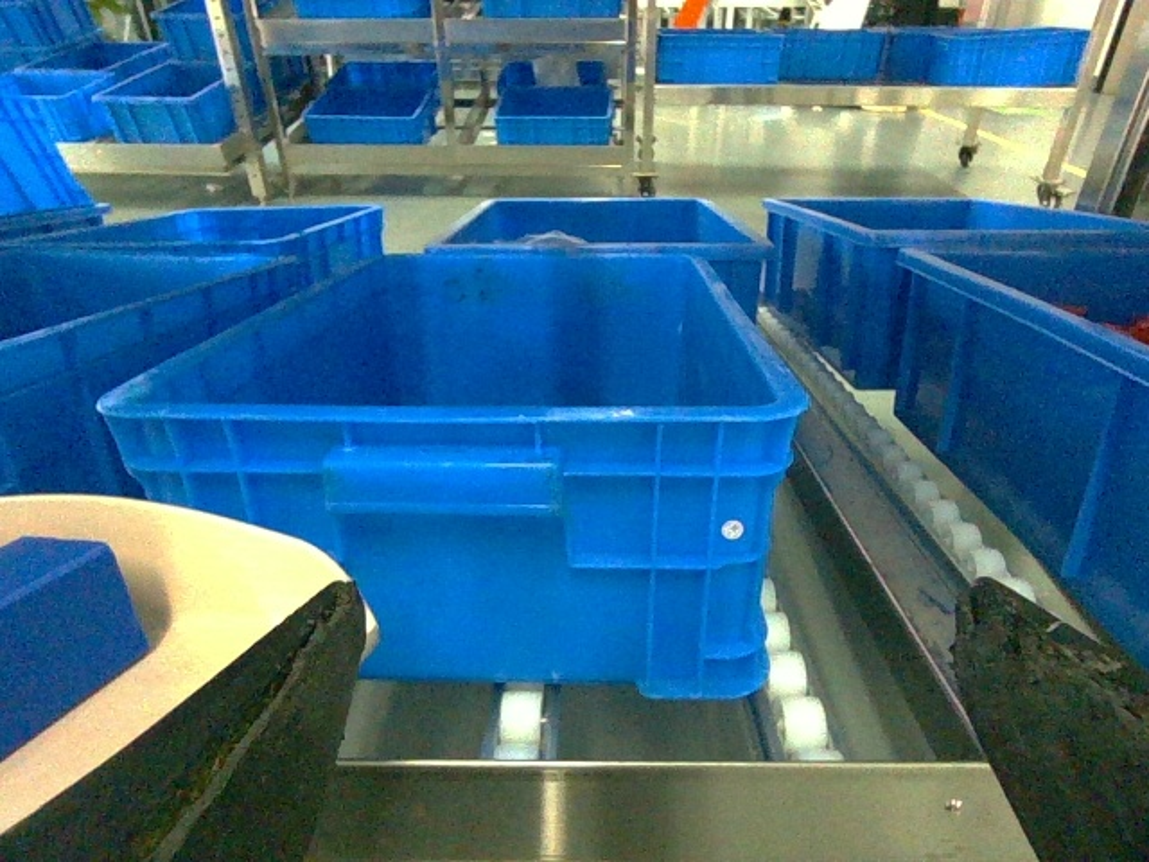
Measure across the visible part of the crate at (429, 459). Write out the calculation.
Actual span ~ 30.0 cm
Edges: (116, 439), (777, 483)
Span in the image = sqrt((777 - 116)**2 + (483 - 439)**2) = 662 px
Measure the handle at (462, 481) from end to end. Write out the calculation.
Actual span ~ 10.1 cm
Edges: (325, 480), (560, 482)
Span in the image = sqrt((560 - 325)**2 + (482 - 480)**2) = 235 px
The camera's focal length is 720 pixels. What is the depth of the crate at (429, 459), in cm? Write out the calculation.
Distance from the camera = focal length * actual span / span in the image = 720 * 30.0 / 662 = 32.6 cm
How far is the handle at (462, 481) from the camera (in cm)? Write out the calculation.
Distance from the camera = focal length * actual span / span in the image = 720 * 10.1 / 235 = 30.9 cm
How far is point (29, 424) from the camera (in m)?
0.431
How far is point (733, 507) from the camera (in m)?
0.328
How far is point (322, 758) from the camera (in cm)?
8.8
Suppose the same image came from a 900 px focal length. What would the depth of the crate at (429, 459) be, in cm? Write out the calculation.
Distance from the camera = focal length * actual span / span in the image = 900 * 30.0 / 662 = 40.8 cm
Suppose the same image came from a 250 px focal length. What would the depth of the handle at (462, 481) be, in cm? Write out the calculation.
Distance from the camera = focal length * actual span / span in the image = 250 * 10.1 / 235 = 10.7 cm
